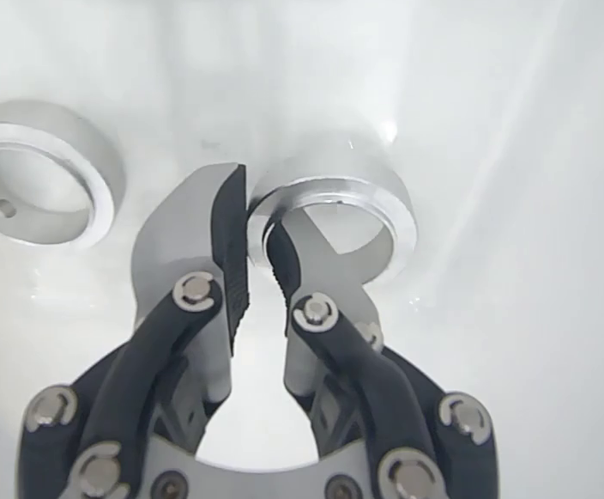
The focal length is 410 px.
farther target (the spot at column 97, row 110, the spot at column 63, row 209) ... spot at column 63, row 209
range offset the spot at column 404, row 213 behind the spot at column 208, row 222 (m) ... 0.027
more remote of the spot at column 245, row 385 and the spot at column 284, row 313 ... spot at column 245, row 385
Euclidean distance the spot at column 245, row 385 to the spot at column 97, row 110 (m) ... 0.161
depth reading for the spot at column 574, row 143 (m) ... 0.133
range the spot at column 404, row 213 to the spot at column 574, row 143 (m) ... 0.059
